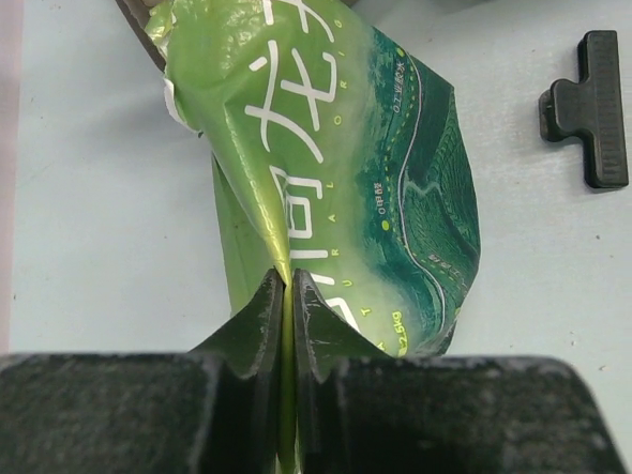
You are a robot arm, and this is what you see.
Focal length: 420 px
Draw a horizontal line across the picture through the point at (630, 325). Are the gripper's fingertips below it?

No.

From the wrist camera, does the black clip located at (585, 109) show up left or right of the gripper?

Right.

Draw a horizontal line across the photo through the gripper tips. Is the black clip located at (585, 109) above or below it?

Above.

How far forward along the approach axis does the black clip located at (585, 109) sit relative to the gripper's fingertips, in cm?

~13.5 centimeters.

